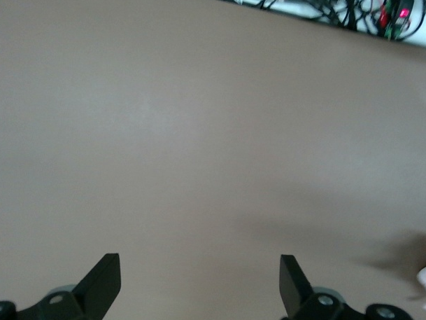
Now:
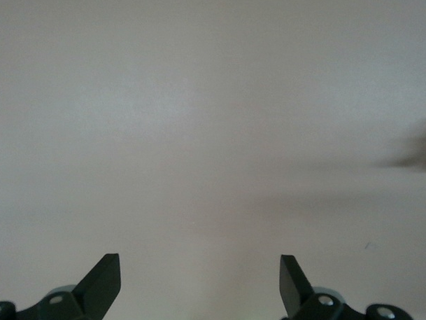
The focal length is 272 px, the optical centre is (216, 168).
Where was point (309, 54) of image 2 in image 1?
[316, 142]
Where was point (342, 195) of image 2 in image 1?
[315, 282]
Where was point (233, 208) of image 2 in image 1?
[207, 268]
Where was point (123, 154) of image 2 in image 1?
[112, 188]
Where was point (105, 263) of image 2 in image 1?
on the gripper
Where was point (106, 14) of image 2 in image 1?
[134, 52]
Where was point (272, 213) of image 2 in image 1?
[244, 282]
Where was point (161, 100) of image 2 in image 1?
[164, 146]
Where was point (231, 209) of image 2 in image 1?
[205, 268]
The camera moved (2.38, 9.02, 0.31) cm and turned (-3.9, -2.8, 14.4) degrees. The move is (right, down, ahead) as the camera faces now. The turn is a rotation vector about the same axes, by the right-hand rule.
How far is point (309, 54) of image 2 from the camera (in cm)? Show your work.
Same point in image 1: (316, 142)
Lens distortion: small
With the camera's turn undone = (316, 142) rotated by (3.9, 2.8, -14.4) degrees = (320, 96)
Shift in y = 96 - 54 = 42 px
Pixels from centre = 96 - 168 = -72 px
Depth = (focal length * move down - pixels from centre * move ahead) / shift = (272 * 9.02 - (-72) * 0.31) / 42 = (2453.44 - (-22.32)) / 42 = 2475.76 / 42 = 58.9 cm
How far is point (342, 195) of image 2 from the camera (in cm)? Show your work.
Same point in image 1: (315, 282)
Lens distortion: small
With the camera's turn undone = (315, 282) rotated by (3.9, 2.8, -14.4) degrees = (351, 234)
Shift in y = 234 - 195 = 39 px
Pixels from centre = 234 - 168 = 66 px
Depth = (focal length * move down - pixels from centre * move ahead) / shift = (272 * 9.02 - 66 * 0.31) / 39 = (2453.44 - 20.46) / 39 = 2432.98 / 39 = 62.4 cm
